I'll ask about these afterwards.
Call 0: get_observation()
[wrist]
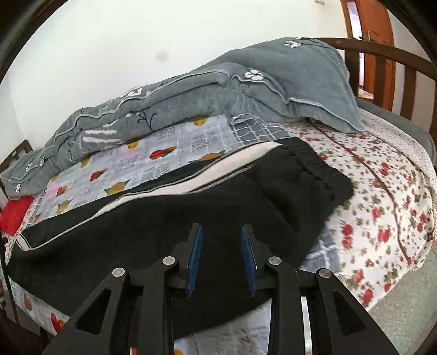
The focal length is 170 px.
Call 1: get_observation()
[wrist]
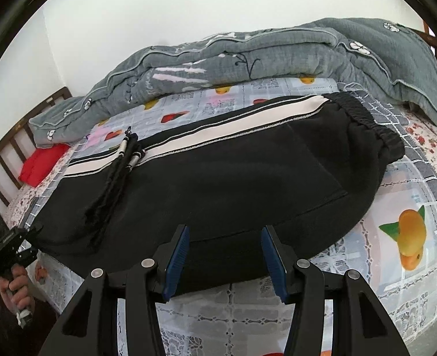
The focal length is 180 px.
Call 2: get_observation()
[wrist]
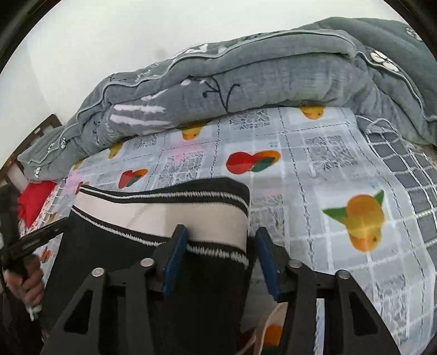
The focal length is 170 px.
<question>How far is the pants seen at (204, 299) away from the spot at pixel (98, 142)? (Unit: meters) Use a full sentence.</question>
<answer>A straight line from the pants seen at (204, 299) to the spot at pixel (98, 142) would be 0.551 m long.</answer>
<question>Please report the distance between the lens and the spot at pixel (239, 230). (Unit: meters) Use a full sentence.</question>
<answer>From the viewpoint of this photo, the spot at pixel (239, 230) is 0.120 m away.</answer>
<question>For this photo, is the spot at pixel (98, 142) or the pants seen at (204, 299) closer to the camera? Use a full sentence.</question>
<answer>In the depth comparison of the spot at pixel (98, 142) and the pants seen at (204, 299), the closer one is the pants seen at (204, 299).</answer>
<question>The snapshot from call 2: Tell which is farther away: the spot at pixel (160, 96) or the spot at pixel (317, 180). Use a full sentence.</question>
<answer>Of the spot at pixel (160, 96) and the spot at pixel (317, 180), the more remote from the camera is the spot at pixel (160, 96).</answer>
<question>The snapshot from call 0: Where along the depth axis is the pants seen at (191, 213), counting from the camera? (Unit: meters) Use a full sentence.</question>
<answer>From the lens, the pants seen at (191, 213) are about 0.174 m away.</answer>
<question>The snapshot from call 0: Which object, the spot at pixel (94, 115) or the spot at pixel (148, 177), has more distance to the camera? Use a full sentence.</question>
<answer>Of the pair the spot at pixel (94, 115) and the spot at pixel (148, 177), the one farther out is the spot at pixel (94, 115).</answer>
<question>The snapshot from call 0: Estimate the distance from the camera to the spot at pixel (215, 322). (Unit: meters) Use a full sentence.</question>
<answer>The range from the camera to the spot at pixel (215, 322) is 0.105 m.</answer>
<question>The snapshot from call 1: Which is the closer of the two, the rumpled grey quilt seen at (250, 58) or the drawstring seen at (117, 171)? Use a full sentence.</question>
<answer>Measured from the camera, the closer of the rumpled grey quilt seen at (250, 58) and the drawstring seen at (117, 171) is the drawstring.</answer>
